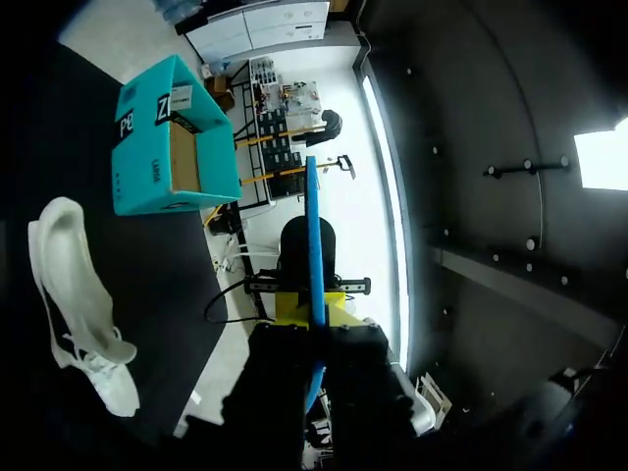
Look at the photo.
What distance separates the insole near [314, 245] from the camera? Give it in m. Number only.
0.10
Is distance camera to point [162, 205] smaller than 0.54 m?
yes
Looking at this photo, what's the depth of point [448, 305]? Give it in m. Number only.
3.11
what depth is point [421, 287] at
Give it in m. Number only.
3.24
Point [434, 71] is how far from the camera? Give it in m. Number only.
2.09
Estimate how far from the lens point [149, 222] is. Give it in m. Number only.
0.34
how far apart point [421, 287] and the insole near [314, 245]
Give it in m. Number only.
3.77
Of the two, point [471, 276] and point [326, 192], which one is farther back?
point [326, 192]
